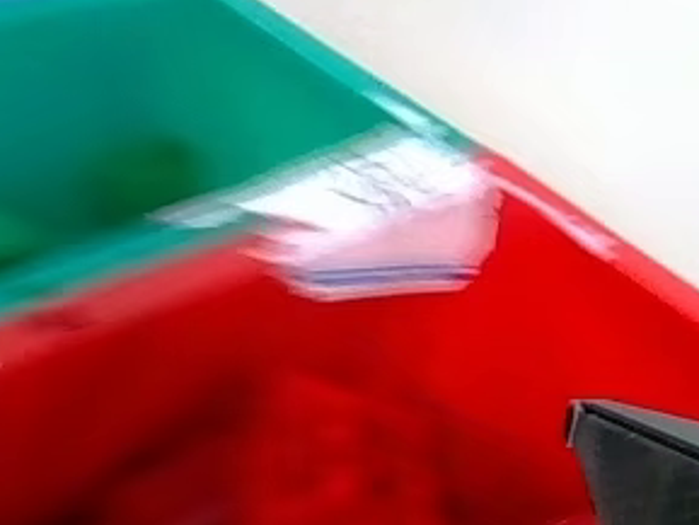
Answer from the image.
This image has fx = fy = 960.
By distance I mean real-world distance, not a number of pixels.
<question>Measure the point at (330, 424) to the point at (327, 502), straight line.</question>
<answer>2.0 cm</answer>
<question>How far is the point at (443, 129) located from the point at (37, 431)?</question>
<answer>13.8 cm</answer>
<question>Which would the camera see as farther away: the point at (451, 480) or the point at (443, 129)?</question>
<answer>The point at (443, 129)</answer>
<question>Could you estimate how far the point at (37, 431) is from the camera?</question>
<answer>16.6 cm</answer>
